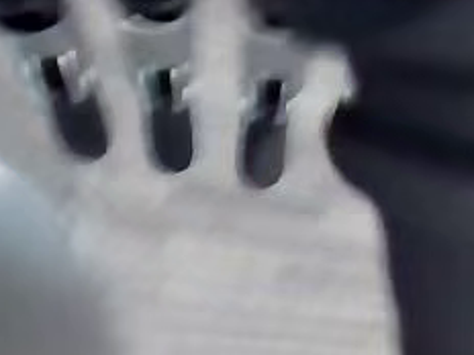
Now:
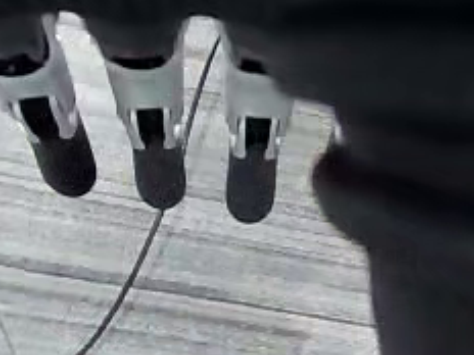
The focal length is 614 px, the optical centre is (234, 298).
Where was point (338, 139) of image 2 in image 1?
on the gripper
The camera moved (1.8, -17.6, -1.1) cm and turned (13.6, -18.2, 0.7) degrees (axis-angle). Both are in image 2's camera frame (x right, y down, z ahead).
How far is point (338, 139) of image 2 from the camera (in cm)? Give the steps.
Match in image 1: it moves with the camera, so can't triangulate
Estimated depth ≈ 6.2 cm
